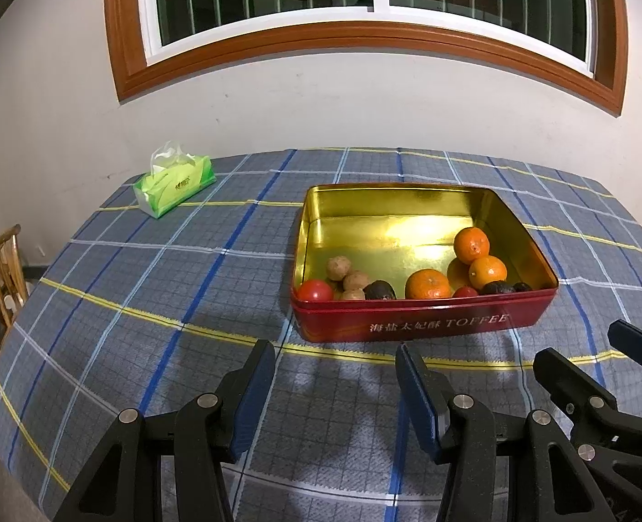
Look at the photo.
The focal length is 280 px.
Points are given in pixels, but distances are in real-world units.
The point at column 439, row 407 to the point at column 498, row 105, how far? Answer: 750 millimetres
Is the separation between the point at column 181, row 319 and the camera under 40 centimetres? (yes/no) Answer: yes
